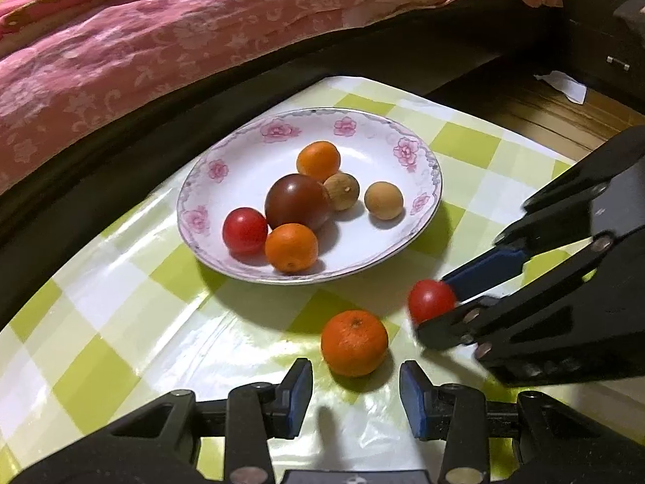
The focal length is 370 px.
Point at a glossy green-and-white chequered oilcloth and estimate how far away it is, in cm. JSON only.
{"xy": [132, 322], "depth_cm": 20.3}
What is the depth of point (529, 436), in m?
0.073
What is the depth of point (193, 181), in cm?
23.8
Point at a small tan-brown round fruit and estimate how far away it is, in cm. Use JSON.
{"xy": [384, 197], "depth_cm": 22.5}
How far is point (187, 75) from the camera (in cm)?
25.7
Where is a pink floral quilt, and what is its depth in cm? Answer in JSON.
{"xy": [113, 25], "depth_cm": 19.0}
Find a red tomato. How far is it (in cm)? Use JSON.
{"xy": [244, 230], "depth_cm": 20.6}
